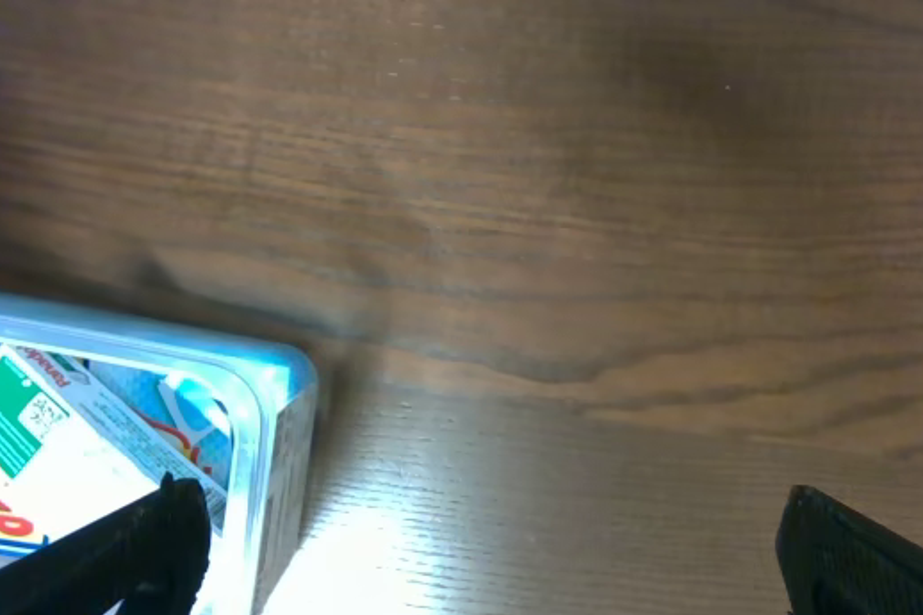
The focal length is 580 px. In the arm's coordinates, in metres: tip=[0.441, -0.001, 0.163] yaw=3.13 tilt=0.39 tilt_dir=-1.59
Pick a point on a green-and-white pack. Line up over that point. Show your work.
Green-and-white pack: pixel (43, 437)
Going straight down, the gripper lands at: (492, 379)
Offset right in the picture ≈ -0.165 m
Offset up in the picture ≈ -0.014 m
Picture right, in the arm's axes = (cos(yaw), sin(yaw)) = (cos(3.13), sin(3.13)) = (-1.000, 0.012)
Picture up, in the arm's axes = (-sin(yaw), cos(yaw)) = (-0.012, -1.000)
Move = offset right × picture right + offset up × picture up = -0.165 × (-1.000, 0.012) + (-0.014) × (-0.012, -1.000) = (0.165, 0.012) m
New position = tip + move = (0.441, -0.001) + (0.165, 0.012) = (0.606, 0.011) m
Distance to move = √(0.165² + 0.012²) = 0.165 m
Lined up before moving (within 0.02 m)? 0.165 ≥ 0.02, so no
